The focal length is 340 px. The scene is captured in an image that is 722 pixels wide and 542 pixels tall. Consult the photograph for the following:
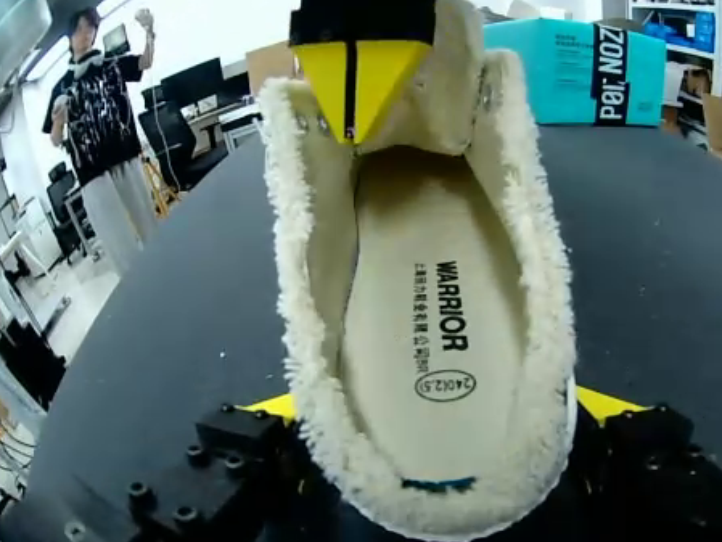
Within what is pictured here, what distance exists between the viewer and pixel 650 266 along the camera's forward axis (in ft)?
0.431

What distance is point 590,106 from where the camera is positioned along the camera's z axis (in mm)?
325

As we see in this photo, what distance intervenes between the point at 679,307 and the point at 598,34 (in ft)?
1.251

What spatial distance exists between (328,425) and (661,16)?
12.912 ft

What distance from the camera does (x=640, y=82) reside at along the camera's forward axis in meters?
0.290

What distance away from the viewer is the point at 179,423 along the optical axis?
0.126 m

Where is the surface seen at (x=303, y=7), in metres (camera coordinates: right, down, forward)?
(-0.025, -0.084, 0.085)

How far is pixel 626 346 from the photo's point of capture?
0.337 feet

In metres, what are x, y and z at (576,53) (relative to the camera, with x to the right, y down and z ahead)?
(0.245, -0.271, 0.286)

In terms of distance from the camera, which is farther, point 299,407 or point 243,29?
point 243,29

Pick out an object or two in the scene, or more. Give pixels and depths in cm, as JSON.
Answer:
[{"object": "raised tongue", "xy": [460, 52], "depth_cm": 9.8}, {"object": "teal shoebox", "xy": [581, 69], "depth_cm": 29.8}]

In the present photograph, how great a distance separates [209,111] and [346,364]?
3090 millimetres

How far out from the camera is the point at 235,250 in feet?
0.789

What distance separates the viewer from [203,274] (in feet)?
0.734

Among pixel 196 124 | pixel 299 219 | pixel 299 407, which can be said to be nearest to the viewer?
pixel 299 407

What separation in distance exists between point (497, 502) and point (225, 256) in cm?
23.0

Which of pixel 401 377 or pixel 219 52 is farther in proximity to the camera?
pixel 219 52

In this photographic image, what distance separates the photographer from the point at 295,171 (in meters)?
0.100
